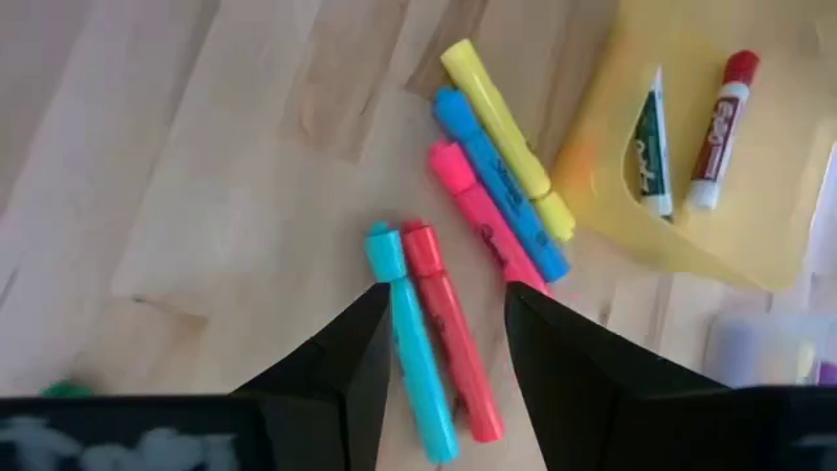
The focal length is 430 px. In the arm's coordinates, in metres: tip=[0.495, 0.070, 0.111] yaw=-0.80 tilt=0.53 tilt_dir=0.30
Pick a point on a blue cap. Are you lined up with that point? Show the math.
Blue cap: pixel (385, 250)
Where the gripper would land: (377, 292)
Offset right in the picture: about 0.000 m
Offset up in the picture: about 0.021 m
Picture right, in the arm's axes = (cos(yaw), sin(yaw)) = (cos(-0.80), sin(-0.80)) = (0.697, -0.717)
Picture up, in the arm's axes = (-sin(yaw), cos(yaw)) = (0.717, 0.697)
Move = offset right * picture right + offset up * picture up = 0.000 * (0.697, -0.717) + 0.021 * (0.717, 0.697) = (0.015, 0.015) m
New position = tip + move = (0.495, 0.070) + (0.015, 0.015) = (0.510, 0.085) m
Distance to move = sqrt(0.015^2 + 0.015^2) = 0.021 m
Lined up (within 0.02 m)? 0.021 >= 0.02, so no
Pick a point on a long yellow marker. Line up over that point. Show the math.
Long yellow marker: pixel (461, 59)
Where the gripper would land: (377, 292)
Offset right in the picture: about 0.039 m
Offset up in the picture: about 0.121 m
Picture right, in the arm's axes = (cos(yaw), sin(yaw)) = (cos(-0.80), sin(-0.80)) = (0.697, -0.717)
Picture up, in the arm's axes = (-sin(yaw), cos(yaw)) = (0.717, 0.697)
Move = offset right * picture right + offset up * picture up = 0.039 * (0.697, -0.717) + 0.121 * (0.717, 0.697) = (0.114, 0.056) m
New position = tip + move = (0.495, 0.070) + (0.114, 0.056) = (0.609, 0.126) m
Distance to move = sqrt(0.114^2 + 0.056^2) = 0.127 m
Already lined up (within 0.02 m)? 0.127 >= 0.02, so no
